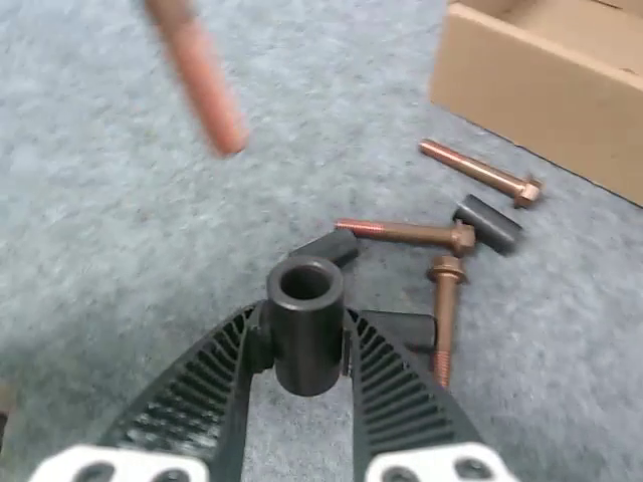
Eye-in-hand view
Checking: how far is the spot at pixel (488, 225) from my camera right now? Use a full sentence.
Relative to the camera, the spot at pixel (488, 225) sits at a depth of 24.1cm.
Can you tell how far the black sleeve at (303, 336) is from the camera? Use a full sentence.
From the viewpoint of this photo, the black sleeve at (303, 336) is 11.4cm away.
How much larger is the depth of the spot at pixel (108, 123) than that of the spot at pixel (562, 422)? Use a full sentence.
Taking the spot at pixel (562, 422) as the reference, the spot at pixel (108, 123) is farther away by 9.4cm.
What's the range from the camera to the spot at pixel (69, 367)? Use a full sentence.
The depth of the spot at pixel (69, 367) is 21.4cm.
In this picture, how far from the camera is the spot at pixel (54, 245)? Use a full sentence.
The camera is separated from the spot at pixel (54, 245) by 24.9cm.
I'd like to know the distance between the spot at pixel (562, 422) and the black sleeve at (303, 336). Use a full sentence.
Going straight from the spot at pixel (562, 422) to the black sleeve at (303, 336) covers 15.5cm.
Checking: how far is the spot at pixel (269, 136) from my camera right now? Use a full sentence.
The camera sees the spot at pixel (269, 136) at a depth of 29.4cm.
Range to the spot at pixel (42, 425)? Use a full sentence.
The z-distance from the camera to the spot at pixel (42, 425) is 20.1cm.
